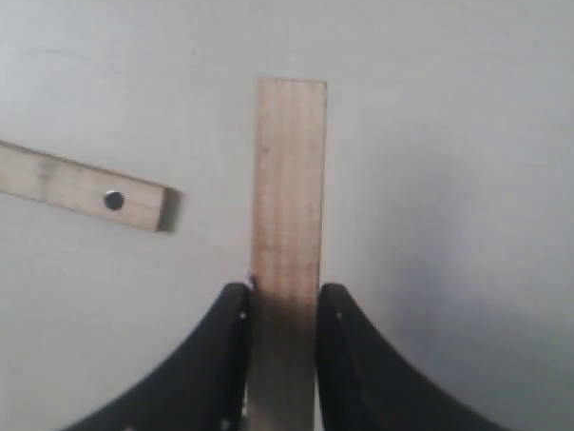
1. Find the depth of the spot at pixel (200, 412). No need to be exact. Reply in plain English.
Approximately 0.07 meters.
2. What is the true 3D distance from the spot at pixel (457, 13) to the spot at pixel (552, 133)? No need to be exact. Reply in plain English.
About 0.05 meters apart.
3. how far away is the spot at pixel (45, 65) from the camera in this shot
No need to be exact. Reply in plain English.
Approximately 0.17 meters.
